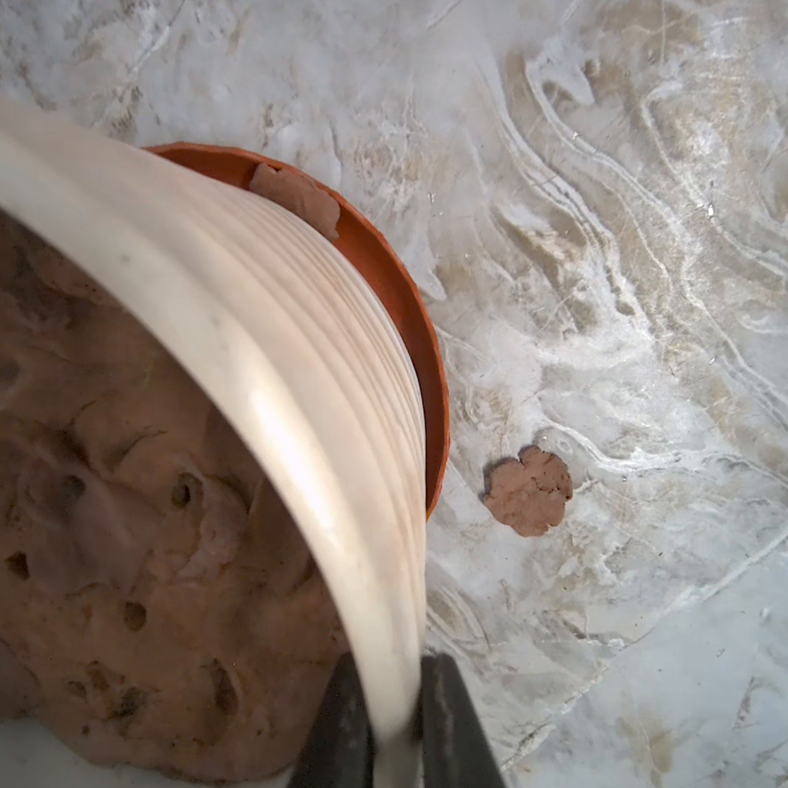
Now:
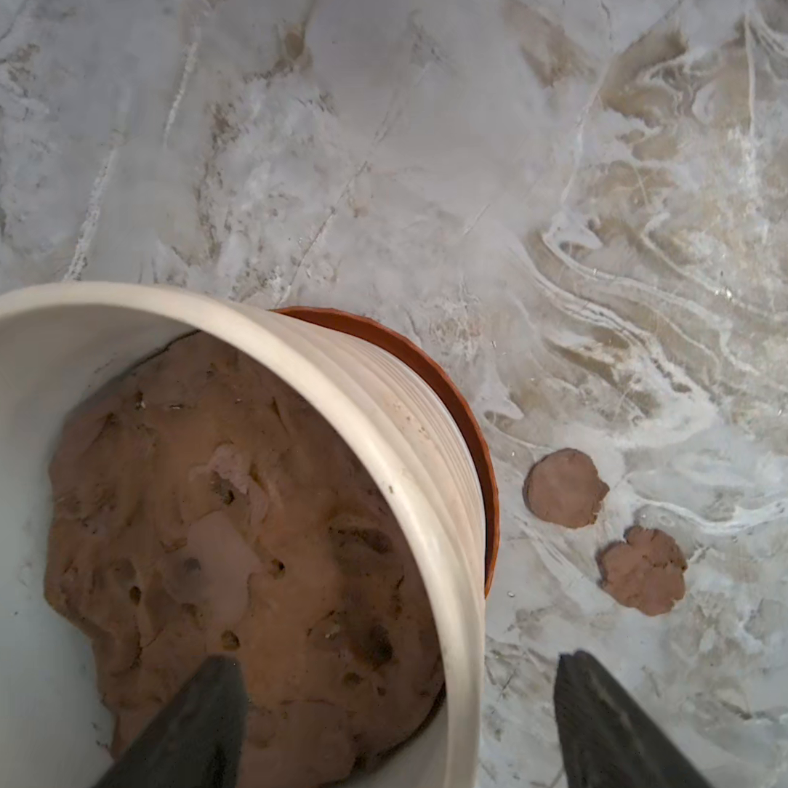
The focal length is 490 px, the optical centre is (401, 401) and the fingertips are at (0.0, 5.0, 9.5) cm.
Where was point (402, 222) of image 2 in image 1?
out of view
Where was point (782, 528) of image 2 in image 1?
[672, 477]
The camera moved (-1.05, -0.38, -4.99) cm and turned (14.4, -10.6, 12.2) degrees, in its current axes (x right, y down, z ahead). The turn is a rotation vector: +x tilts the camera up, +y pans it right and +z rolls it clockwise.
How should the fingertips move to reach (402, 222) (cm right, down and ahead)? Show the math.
Match in image 1: out of view, so can't triangulate
Estimated depth ≈ 27.9 cm
Right of the camera ≈ 0.0 cm
Down from the camera ≈ -9.6 cm
Offset = (right, down, depth) - fingertips = (0.0, -9.6, 27.9) - (0.0, 5.0, 9.5) = (0.0, -14.6, 18.4) cm
Is that point where the fingertips would close? no
